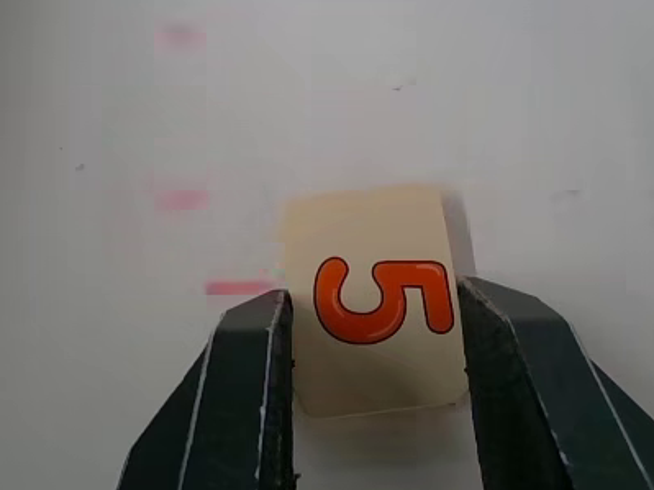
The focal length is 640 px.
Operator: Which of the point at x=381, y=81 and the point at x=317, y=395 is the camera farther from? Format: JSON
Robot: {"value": "point at x=381, y=81"}
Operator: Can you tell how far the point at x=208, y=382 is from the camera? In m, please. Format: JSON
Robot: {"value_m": 0.072}
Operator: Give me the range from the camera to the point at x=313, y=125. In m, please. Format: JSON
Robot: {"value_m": 0.117}
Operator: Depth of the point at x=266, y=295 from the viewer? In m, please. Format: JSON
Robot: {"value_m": 0.099}
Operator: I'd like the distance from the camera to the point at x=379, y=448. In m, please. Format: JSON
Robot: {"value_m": 0.095}
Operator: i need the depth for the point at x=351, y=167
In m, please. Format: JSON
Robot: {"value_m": 0.114}
